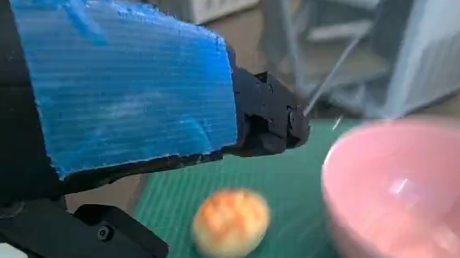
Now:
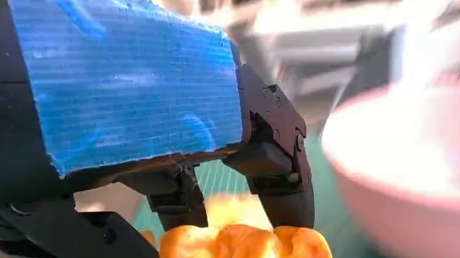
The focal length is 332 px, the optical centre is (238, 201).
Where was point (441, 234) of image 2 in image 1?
out of view
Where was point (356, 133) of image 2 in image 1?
[351, 160]
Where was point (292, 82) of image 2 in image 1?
[305, 21]
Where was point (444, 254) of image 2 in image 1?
out of view
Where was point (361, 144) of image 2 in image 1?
[353, 168]
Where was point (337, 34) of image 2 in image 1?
out of view
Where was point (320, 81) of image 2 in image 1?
[334, 26]
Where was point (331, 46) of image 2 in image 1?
out of view
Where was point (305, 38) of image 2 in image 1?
out of view
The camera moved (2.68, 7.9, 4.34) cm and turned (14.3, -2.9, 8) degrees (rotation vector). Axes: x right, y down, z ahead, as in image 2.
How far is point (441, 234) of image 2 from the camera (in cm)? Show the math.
In image 1: out of view, so can't triangulate
Estimated depth ≈ 17.1 cm
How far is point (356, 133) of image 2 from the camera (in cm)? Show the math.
In image 1: (351, 160)
Lens distortion: small
With the camera's turn undone = (351, 160) rotated by (-14.3, 2.9, -8) degrees = (368, 226)
Disparity in y = 226 − 133 = 93 px
Pixels from centre = 226 − 201 = 25 px
Depth = (focal length × move down − pixels from centre × move ahead) ÷ disparity = (332 × 7.9 − 25 × 4.34) ÷ 93 = (2622.8 − 108.5) ÷ 93 = 2514.3 ÷ 93 = 27.0 cm
